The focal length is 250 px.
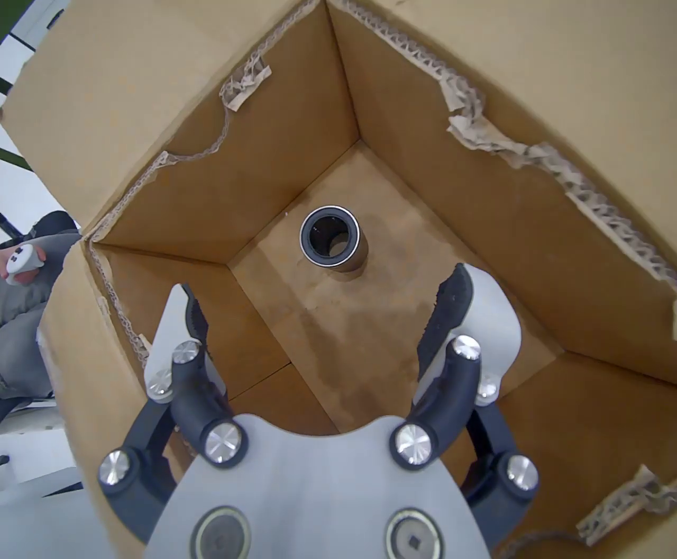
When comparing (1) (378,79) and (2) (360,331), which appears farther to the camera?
(2) (360,331)

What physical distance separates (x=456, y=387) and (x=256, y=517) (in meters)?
0.058

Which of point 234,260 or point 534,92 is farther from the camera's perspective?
point 234,260

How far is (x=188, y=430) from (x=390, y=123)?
8.63 inches

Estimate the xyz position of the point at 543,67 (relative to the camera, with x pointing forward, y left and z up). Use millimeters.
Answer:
(93, -91, 84)

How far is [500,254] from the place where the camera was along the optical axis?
0.192 meters

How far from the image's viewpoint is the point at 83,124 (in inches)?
6.14

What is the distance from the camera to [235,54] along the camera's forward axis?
144 mm

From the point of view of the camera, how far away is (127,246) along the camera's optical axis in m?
0.193

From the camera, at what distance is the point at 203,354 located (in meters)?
0.082

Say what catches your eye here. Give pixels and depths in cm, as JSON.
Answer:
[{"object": "dark upright cylinder", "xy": [332, 242], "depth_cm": 25.3}]

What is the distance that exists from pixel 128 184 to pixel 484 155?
21.8 centimetres

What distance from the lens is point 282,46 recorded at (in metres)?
0.148

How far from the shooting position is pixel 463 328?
0.267ft

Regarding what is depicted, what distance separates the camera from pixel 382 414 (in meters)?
0.246

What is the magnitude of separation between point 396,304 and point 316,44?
0.220m

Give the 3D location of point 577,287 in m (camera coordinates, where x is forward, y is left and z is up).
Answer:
(0.133, -0.144, -0.011)

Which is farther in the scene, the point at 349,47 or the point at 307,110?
the point at 307,110
